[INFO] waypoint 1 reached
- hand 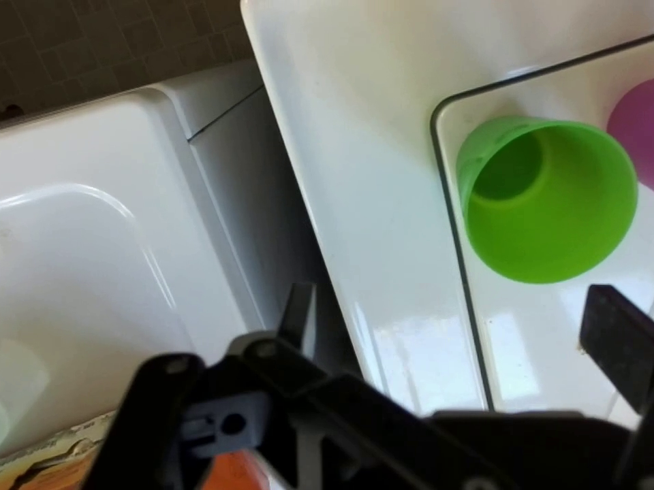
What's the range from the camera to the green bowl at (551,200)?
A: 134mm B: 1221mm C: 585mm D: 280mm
D
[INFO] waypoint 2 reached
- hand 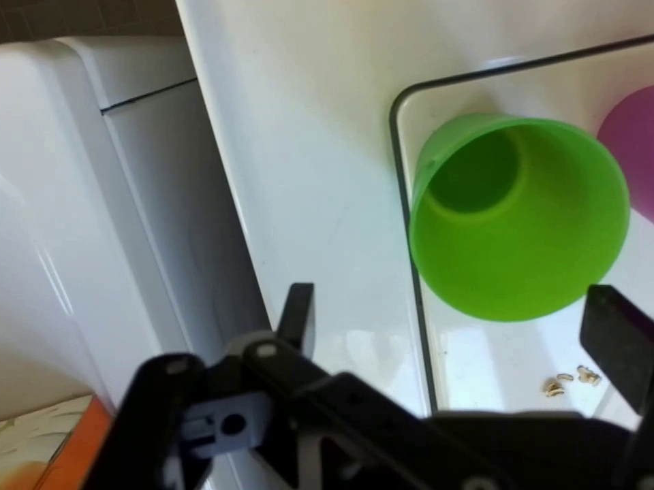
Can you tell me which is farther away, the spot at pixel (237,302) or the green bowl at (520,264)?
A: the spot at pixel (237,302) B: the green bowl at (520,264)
A
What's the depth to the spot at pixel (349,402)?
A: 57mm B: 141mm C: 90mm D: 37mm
C
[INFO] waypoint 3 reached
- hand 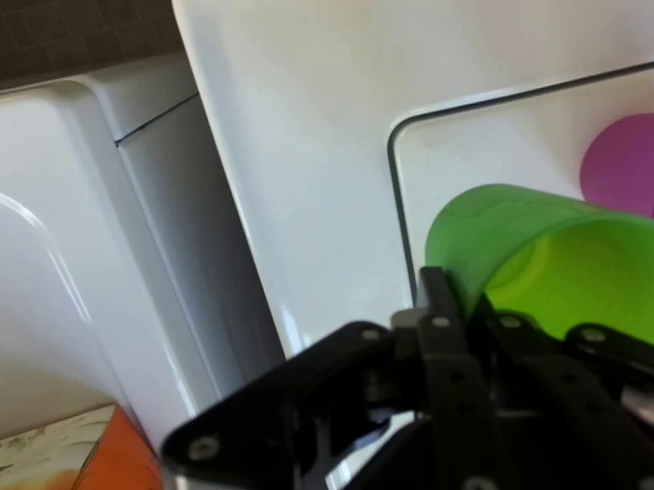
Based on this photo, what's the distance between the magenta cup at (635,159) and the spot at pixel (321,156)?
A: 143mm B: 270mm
A
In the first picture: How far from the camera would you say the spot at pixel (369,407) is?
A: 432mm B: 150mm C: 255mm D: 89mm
D
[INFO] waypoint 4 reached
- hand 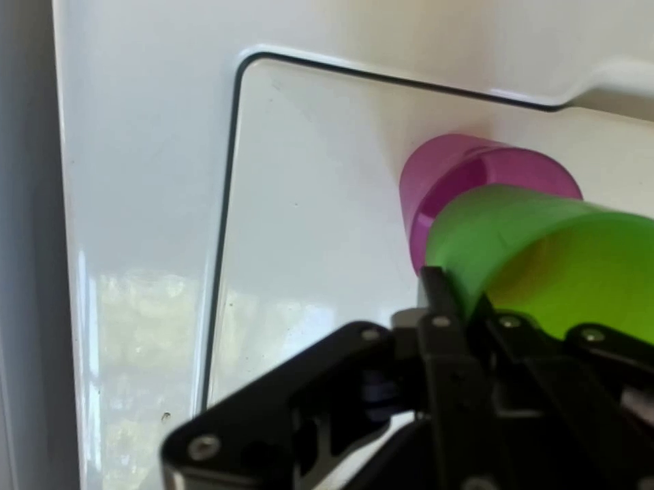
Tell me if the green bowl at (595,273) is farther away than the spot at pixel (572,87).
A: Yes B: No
B
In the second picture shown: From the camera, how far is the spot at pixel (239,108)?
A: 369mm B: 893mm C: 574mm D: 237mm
D
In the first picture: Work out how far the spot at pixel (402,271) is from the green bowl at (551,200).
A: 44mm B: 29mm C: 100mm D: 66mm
C
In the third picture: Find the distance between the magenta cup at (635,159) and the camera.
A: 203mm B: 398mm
A
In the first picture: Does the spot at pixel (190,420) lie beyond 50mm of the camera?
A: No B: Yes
B
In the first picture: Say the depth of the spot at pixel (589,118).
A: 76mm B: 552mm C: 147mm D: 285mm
D
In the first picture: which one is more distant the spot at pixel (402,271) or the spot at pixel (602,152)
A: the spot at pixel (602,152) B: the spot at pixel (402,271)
B
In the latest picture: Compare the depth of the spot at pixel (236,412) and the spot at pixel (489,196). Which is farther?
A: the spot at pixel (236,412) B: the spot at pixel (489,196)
B
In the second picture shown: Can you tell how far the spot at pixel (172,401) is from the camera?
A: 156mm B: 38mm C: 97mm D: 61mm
C
